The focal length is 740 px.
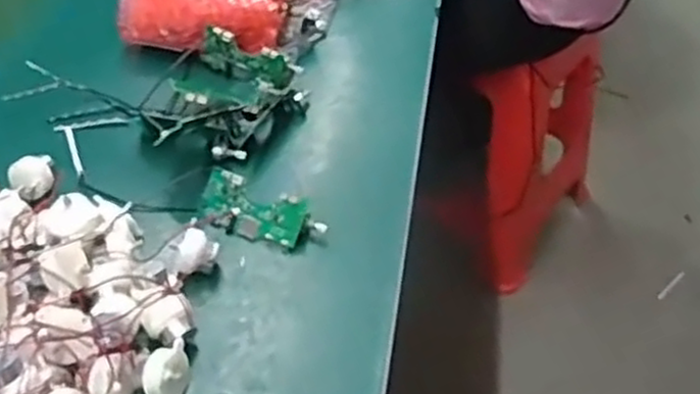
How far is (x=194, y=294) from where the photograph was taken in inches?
21.04

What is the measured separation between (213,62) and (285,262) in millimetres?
251

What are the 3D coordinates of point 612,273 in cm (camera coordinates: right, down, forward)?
(48.7, 13.9, 140.9)

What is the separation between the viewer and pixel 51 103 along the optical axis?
669mm

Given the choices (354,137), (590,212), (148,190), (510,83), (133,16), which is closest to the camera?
(148,190)

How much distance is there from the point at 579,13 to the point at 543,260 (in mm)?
553

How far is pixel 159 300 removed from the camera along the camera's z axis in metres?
0.49

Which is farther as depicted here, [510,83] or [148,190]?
[510,83]

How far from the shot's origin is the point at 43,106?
2.185 feet

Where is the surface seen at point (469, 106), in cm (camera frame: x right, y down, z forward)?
(20.2, -15.3, 125.3)

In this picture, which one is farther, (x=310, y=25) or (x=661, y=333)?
(x=661, y=333)

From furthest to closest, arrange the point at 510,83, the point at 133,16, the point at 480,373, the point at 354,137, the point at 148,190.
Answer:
1. the point at 480,373
2. the point at 510,83
3. the point at 354,137
4. the point at 133,16
5. the point at 148,190

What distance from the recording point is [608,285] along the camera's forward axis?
4.581 feet

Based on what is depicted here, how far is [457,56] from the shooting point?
116.2cm

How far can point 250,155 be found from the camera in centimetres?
63.1

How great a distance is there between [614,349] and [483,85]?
0.54 metres

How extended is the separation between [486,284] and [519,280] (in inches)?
5.66

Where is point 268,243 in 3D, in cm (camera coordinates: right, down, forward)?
(-6.2, 3.5, 56.7)

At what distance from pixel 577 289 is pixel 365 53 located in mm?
673

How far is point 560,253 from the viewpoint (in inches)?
57.90

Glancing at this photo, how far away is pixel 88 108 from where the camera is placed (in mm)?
667

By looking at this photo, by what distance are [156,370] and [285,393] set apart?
0.274 ft

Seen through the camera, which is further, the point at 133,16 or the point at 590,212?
the point at 590,212
